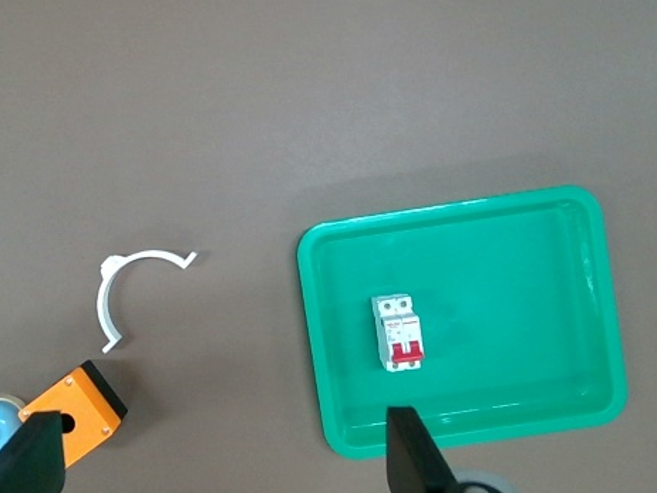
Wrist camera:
Operator: The green tray: how wide in cm?
Robot: 33.1
Operator: Quick one: depth of the green tray in cm?
Robot: 62.3
